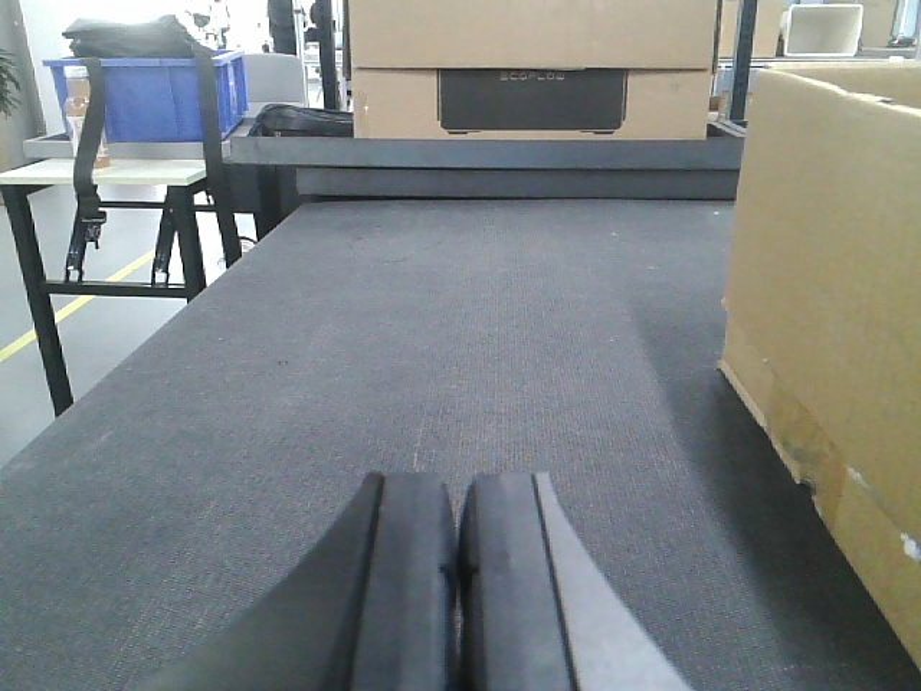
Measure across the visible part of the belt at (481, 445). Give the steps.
Actual size: about 44.0 cm
Edges: (29, 445), (769, 445)
Apparent size = 769 - 29 = 740 px
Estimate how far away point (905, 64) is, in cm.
43.1
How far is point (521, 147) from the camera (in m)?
1.009
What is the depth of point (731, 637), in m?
0.289
